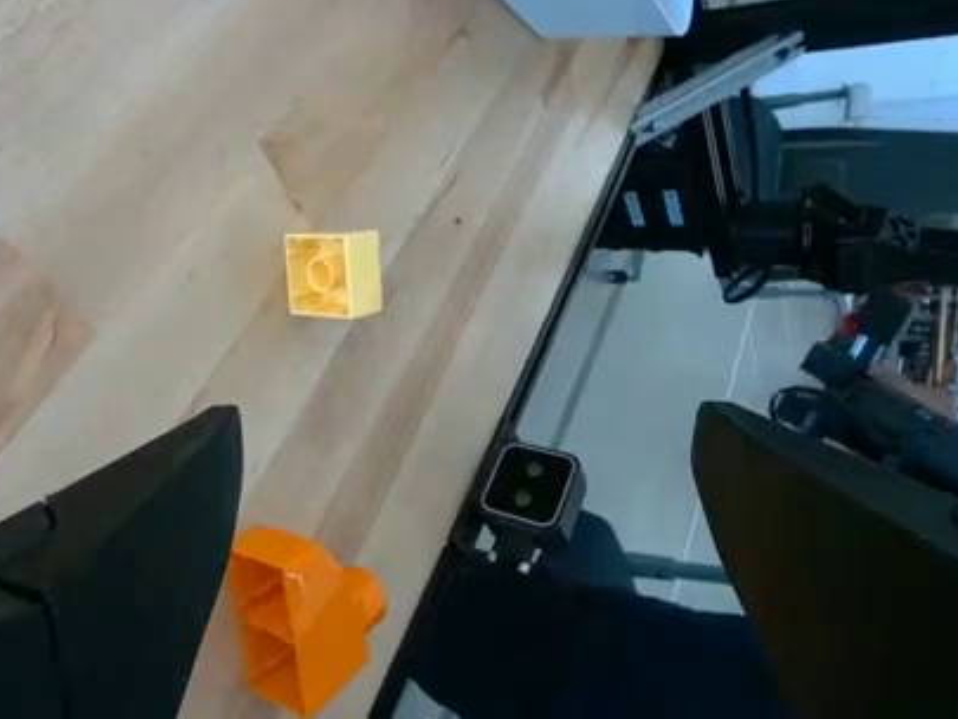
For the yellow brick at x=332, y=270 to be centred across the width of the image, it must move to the right.
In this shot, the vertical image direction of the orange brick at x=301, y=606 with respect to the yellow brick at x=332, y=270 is down.
